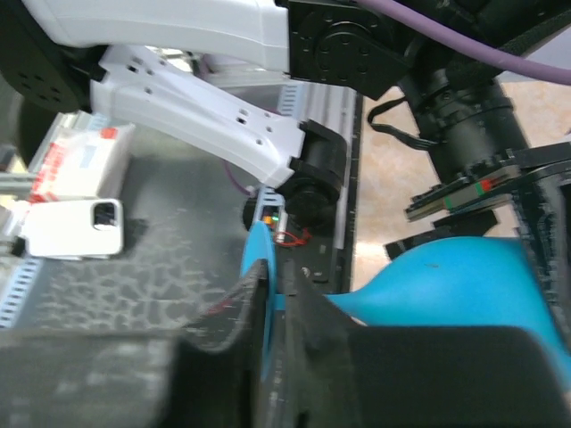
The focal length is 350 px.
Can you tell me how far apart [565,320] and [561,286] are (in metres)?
0.015

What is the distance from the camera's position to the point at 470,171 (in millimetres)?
202

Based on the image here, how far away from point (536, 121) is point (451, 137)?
1.229 feet

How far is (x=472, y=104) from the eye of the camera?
0.210 m

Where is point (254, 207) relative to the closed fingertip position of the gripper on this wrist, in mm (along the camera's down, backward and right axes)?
(-34, -368, -42)

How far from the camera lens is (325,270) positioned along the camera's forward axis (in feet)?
1.464

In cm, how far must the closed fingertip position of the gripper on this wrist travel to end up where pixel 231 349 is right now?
8.6

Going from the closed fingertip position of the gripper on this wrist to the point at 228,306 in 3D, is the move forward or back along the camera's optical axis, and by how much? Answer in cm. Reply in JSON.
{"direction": "back", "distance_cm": 5.6}

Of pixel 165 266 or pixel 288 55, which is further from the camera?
pixel 165 266

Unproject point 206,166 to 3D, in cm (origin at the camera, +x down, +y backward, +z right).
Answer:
(-8.3, -57.1, -12.9)

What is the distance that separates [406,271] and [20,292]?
0.593 m

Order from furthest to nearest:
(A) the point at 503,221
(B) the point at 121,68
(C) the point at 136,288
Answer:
(C) the point at 136,288 → (A) the point at 503,221 → (B) the point at 121,68

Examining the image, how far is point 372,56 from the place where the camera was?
0.204 metres

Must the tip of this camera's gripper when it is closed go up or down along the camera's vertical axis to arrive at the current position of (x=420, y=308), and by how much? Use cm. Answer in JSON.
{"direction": "down", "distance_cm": 2.2}

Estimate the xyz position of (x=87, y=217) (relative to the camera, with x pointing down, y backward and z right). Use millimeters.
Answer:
(0, -527, -300)

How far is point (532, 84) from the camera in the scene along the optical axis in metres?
0.513

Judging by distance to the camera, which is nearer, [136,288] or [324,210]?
[324,210]

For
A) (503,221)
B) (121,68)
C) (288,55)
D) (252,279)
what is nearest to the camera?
(252,279)

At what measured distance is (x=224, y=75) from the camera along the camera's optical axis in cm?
65.6

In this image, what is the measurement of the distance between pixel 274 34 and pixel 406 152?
35.1 cm

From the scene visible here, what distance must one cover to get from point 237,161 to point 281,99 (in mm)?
297

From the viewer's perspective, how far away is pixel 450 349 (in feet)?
0.108

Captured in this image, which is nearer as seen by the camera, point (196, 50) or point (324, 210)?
point (196, 50)

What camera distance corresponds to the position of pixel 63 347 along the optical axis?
3.2 centimetres

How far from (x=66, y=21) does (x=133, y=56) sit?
0.065m

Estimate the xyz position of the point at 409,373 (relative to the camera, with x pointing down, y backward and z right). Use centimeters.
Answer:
(1.4, -3.2, 1.1)

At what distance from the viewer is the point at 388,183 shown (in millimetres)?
491
